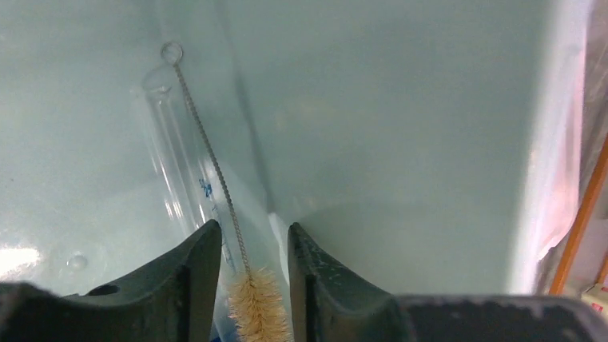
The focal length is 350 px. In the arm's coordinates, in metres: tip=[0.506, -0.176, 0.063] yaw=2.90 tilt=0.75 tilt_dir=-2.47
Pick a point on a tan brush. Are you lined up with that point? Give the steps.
Tan brush: pixel (256, 303)
Going straight down, the gripper lands at: (241, 216)
Offset right in the picture ≈ 0.002 m
Offset up in the picture ≈ -0.042 m
Picture right, in the arm's axes = (cos(yaw), sin(yaw)) = (cos(2.90), sin(2.90)) = (-0.971, 0.239)
Picture up, in the arm's axes = (-sin(yaw), cos(yaw)) = (-0.239, -0.971)
Move = offset right * picture right + offset up * picture up = 0.002 * (-0.971, 0.239) + (-0.042) * (-0.239, -0.971) = (0.008, 0.041) m
New position = tip + move = (0.506, -0.176) + (0.008, 0.041) = (0.514, -0.135) m
Length of the move = sqrt(0.008^2 + 0.041^2) = 0.042 m
Lined up (within 0.02 m)? 0.042 >= 0.02, so no
